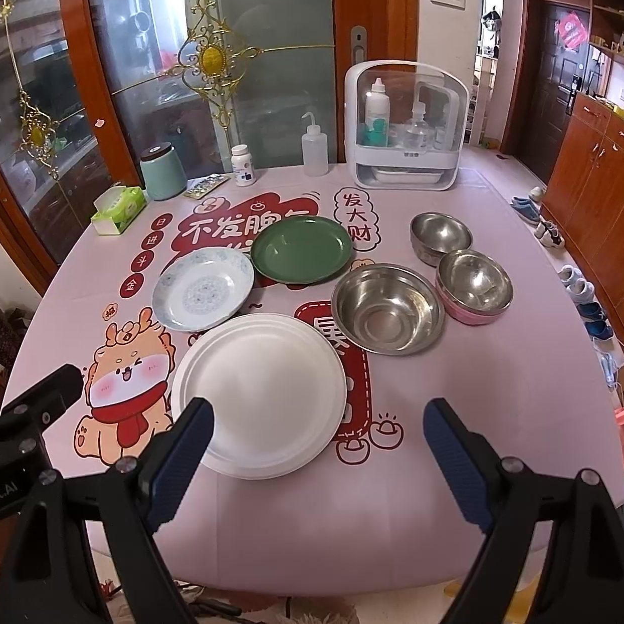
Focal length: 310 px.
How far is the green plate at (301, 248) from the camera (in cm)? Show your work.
Physical size: about 17.5 cm
Edges: (252, 259), (351, 241)
Size in the image = sqrt((351 - 252)^2 + (259 - 241)^2) = 101 px
Depth = focal length * physical size / size in the image = 310 * 17.5 / 101 = 53.7 cm
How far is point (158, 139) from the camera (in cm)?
67.4
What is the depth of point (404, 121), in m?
0.548
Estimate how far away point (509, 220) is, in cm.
58.9
